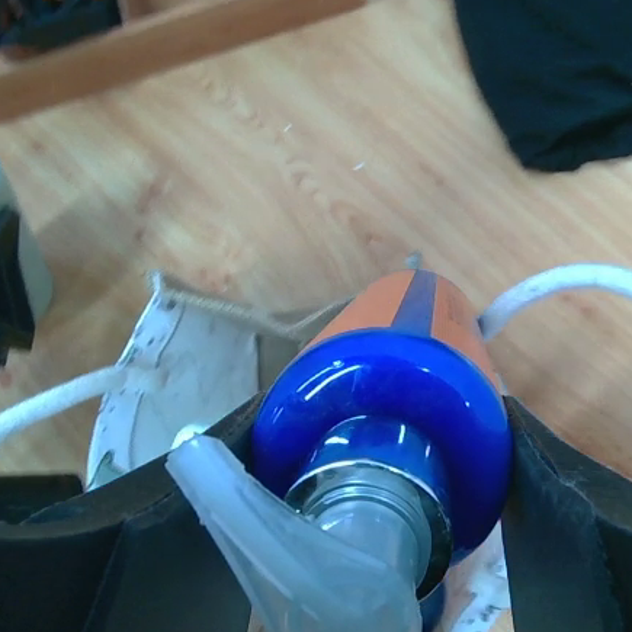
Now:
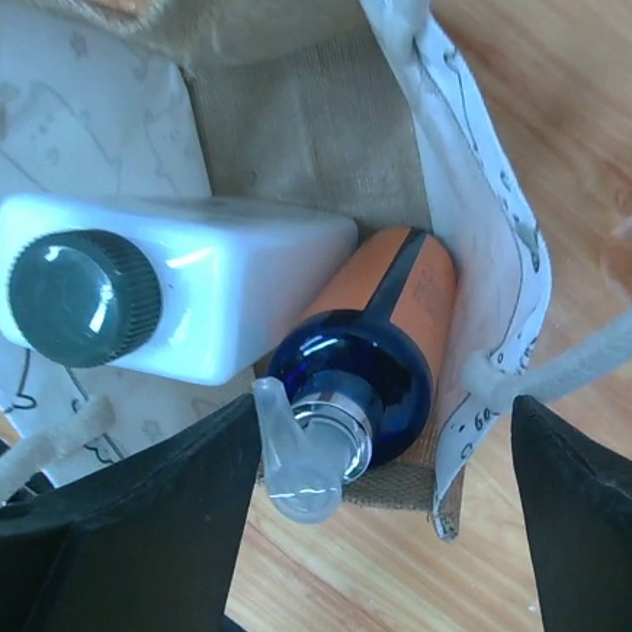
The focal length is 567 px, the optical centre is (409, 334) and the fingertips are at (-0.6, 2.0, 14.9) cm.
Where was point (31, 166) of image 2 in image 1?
[162, 405]
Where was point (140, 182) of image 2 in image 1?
[217, 415]
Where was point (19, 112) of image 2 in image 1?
[170, 371]
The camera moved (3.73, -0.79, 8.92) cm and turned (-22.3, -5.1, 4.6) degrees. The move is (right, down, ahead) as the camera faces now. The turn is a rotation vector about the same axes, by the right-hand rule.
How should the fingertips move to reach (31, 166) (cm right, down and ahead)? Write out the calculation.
Match in image 1: (162, 405)
Lens distortion: small
Corrected for the turn = (162, 405) rotated by (22.3, 5.1, -4.6) degrees = (213, 200)
Shift in x = 213 − 31 = 182 px
Pixels from centre = 213 − 409 = -196 px
Depth = (focal length × move right − pixels from centre × move ahead) / shift = (567 × 3.73 − (-196) × 8.92) / 182 = (2114.91 − (-1748.32)) / 182 = 3863.23 / 182 = 21.2 cm
Right of the camera ≈ -14.4 cm
Down from the camera ≈ -6.4 cm
From the fingertips = (right, down, depth) − fingertips = (-14.4, -6.4, 21.2) − (-0.6, 2.0, 14.9) = (-13.8, -8.4, 6.3) cm
If I closed now, would that point be between the fingertips? no
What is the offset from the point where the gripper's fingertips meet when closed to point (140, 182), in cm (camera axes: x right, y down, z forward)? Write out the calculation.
Match in image 1: (217, 415)
Lens distortion: small
Corrected for the turn = (217, 415) rotated by (22.3, 5.1, -4.6) degrees = (268, 205)
Shift in x = 268 − 140 = 128 px
Pixels from centre = 268 − 409 = -141 px
Depth = (focal length × move right − pixels from centre × move ahead) / shift = (567 × 3.73 − (-141) × 8.92) / 128 = (2114.91 − (-1257.72)) / 128 = 3372.63 / 128 = 26.3 cm
Right of the camera = (x − centre x) × depth / focal length = (140 − 409) × 26.3 / 567 = -12.5 cm
Down from the camera = (y − centre y) × depth / focal length = (182 − 334) × 26.3 / 567 = -7.1 cm
From the fingertips = (right, down, depth) − fingertips = (-12.5, -7.1, 26.3) − (-0.6, 2.0, 14.9) = (-11.9, -9.1, 11.4) cm
If I closed now, would that point be between the fingertips? no
